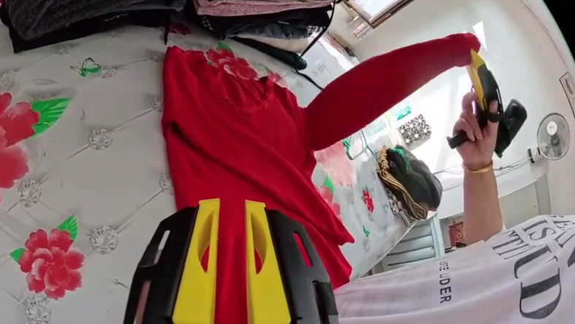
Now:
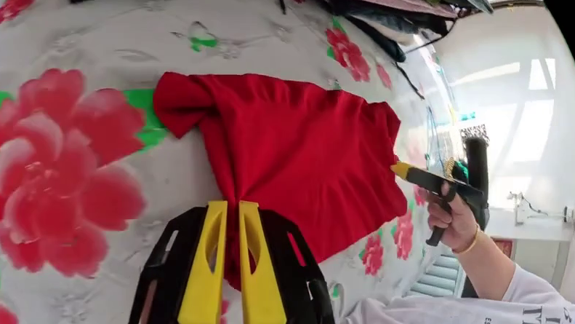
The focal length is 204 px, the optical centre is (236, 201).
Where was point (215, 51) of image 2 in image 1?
[97, 74]
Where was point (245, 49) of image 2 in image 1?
[120, 70]
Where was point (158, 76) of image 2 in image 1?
[54, 93]
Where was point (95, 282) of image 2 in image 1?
out of view
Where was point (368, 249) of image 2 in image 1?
hidden
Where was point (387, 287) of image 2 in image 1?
hidden
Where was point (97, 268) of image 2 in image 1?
out of view
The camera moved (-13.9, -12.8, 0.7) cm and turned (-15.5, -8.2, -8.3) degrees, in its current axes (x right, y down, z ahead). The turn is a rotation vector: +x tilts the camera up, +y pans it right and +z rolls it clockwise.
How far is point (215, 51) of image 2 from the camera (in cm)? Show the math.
Same point in image 1: (97, 74)
Lens distortion: too large to triangulate
Depth by eye ~ 21.0 cm
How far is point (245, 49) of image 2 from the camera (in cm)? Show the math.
Same point in image 1: (120, 70)
Lens distortion: too large to triangulate
Depth by eye ~ 22.7 cm
